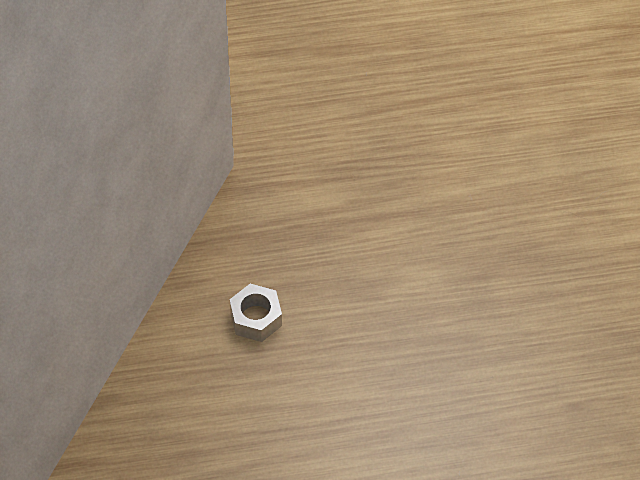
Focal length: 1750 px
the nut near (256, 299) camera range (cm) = 119.2
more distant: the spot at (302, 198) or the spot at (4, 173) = spot at (302, 198)
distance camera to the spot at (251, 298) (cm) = 119.0
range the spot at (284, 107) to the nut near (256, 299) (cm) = 16.9
